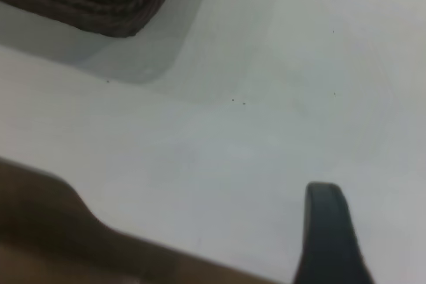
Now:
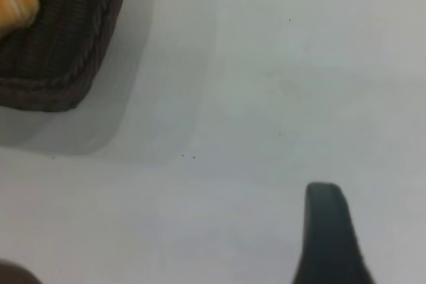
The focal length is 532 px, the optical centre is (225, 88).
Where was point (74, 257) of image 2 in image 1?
[116, 181]
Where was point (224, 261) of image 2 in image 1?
[260, 210]
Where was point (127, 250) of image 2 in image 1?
[167, 183]
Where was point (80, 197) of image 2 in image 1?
[128, 125]
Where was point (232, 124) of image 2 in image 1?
[288, 77]
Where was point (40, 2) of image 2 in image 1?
out of view
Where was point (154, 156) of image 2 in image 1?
[205, 96]
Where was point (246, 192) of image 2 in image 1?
[292, 147]
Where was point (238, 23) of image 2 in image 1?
out of view
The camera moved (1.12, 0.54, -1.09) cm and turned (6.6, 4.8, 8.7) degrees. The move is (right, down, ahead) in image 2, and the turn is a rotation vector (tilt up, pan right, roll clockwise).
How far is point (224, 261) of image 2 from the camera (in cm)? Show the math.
Match in image 1: (260, 210)
Lens distortion: small
With the camera's turn undone = (260, 210) rotated by (-6.6, -4.8, -8.7) degrees = (239, 272)
Disparity in x = 239 - 224 = 15 px
Pixels from centre = 239 - 225 = 14 px
Depth = (focal length * move right - pixels from centre * move ahead) / disparity = (532 * 1.12 - 14 * (-1.09)) / 15 = (595.84 - (-15.26)) / 15 = 611.1 / 15 = 40.7 cm
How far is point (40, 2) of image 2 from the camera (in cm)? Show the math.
Match in image 1: out of view, so can't triangulate
Depth: about 51.0 cm
